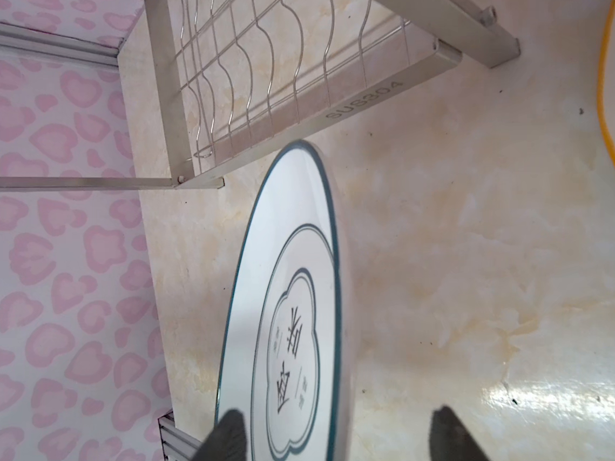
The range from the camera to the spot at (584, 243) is 204 millimeters.
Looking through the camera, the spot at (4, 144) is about 700 millimeters away.
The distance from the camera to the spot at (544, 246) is 220 millimeters.
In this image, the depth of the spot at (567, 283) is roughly 213 millimeters.
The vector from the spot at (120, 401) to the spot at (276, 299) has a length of 709 millimeters.
